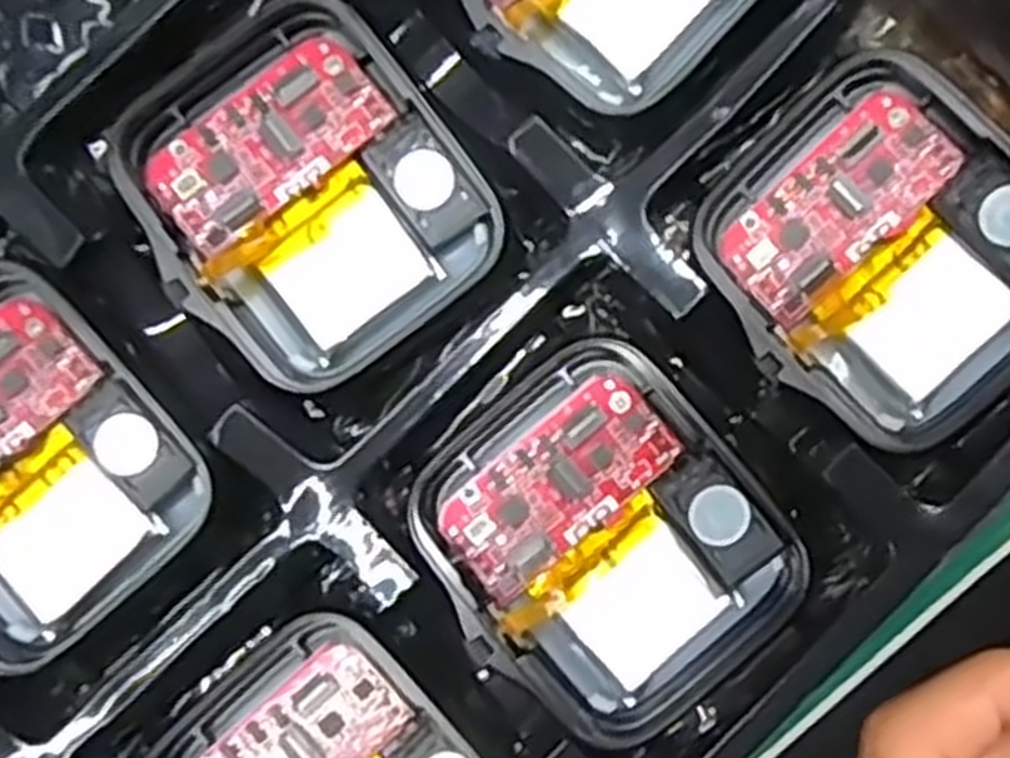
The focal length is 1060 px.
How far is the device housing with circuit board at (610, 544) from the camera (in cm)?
12.9
